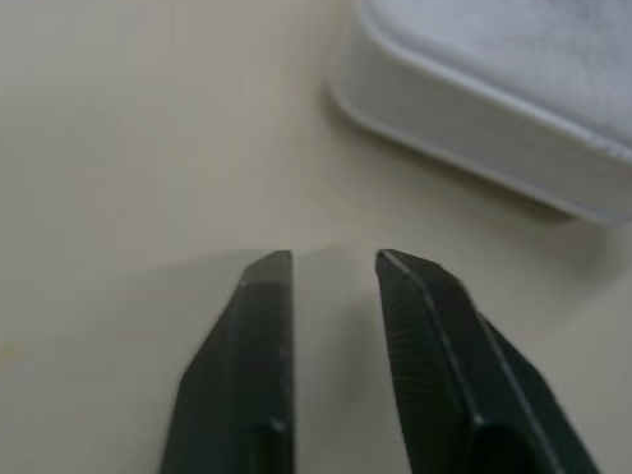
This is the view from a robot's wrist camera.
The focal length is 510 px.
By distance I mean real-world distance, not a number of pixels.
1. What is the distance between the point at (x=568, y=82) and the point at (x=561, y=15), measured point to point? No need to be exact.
roughly 2 centimetres
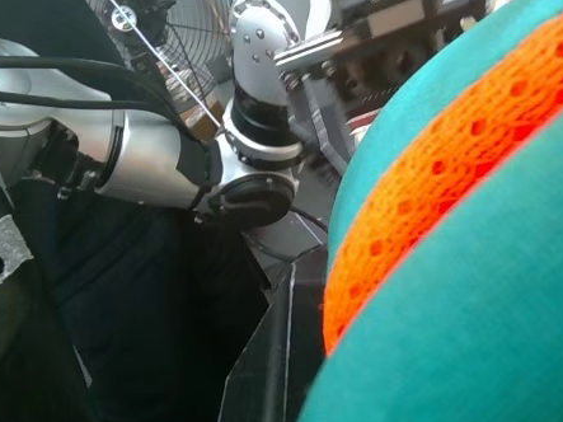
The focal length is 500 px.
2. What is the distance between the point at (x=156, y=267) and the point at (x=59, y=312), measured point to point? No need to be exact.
roughly 52 centimetres
